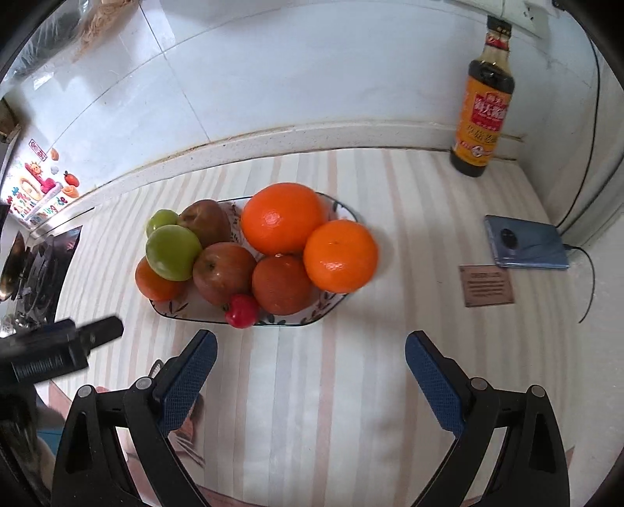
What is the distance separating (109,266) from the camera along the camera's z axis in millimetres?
328

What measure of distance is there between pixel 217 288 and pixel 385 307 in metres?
0.161

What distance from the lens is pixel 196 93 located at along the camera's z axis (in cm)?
25.4

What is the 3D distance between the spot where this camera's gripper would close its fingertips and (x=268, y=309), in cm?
8.4

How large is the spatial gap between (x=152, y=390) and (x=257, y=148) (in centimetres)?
36.5

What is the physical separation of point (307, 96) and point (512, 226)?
32.9 cm

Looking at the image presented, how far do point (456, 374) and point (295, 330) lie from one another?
0.581ft

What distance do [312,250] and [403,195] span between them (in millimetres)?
169

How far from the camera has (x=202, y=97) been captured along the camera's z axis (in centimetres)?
26.2

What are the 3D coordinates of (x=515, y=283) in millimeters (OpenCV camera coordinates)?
(245, 22, 211)

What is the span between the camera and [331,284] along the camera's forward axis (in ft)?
0.628

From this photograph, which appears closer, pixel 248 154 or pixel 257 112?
pixel 257 112

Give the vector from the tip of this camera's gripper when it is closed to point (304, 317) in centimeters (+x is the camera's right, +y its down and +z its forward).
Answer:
(-0.7, 1.1, 8.7)

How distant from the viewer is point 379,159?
1.048ft

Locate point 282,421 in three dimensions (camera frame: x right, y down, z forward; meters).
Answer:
(-0.026, 0.151, 0.197)

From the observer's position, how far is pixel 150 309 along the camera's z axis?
10.79 inches

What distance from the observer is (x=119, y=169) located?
14.42 inches

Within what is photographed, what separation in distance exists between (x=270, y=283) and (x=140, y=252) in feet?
0.906

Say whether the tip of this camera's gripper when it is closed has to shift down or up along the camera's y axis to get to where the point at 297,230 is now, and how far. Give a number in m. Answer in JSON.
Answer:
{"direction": "up", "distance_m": 0.066}

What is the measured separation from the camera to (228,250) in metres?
0.212

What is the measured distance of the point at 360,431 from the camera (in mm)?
182

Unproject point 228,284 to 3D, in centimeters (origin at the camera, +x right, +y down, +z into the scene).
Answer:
(-7.2, 1.8, 20.5)

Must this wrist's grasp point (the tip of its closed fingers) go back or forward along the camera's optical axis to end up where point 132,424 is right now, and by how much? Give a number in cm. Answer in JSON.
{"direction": "back", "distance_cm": 8.3}

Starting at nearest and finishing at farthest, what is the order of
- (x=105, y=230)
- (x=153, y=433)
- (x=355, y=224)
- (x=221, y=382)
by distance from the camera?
(x=153, y=433)
(x=355, y=224)
(x=221, y=382)
(x=105, y=230)

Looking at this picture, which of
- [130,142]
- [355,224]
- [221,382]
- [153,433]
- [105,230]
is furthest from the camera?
[105,230]

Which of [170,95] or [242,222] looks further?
[170,95]

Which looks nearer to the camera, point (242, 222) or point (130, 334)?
point (242, 222)
